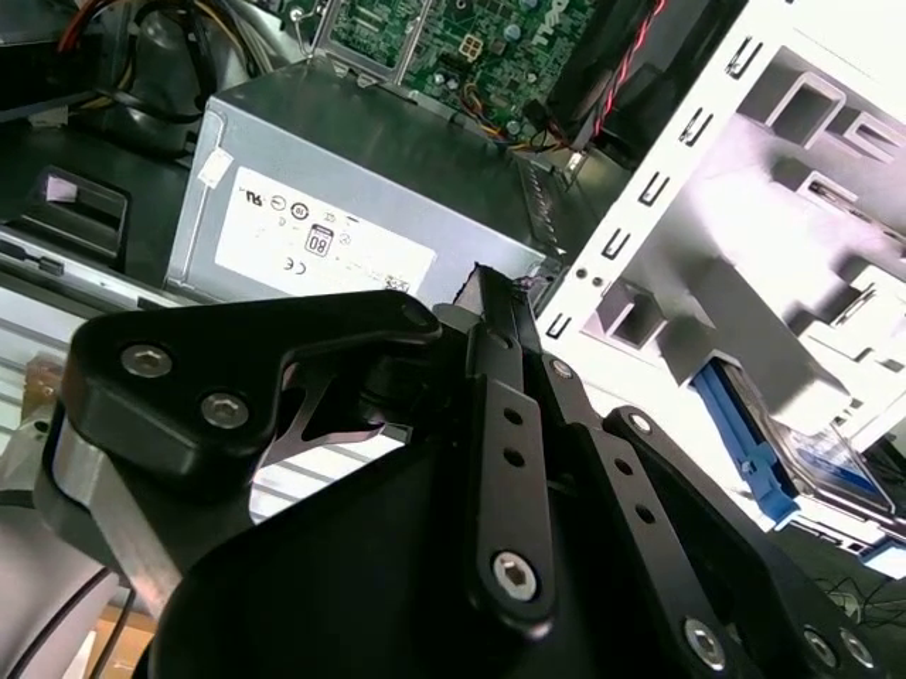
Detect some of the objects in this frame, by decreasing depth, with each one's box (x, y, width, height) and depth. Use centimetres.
- green circuit board: [331, 0, 265, 140]; 30.1 cm
- silver power supply unit: [168, 61, 429, 243]; 20.2 cm

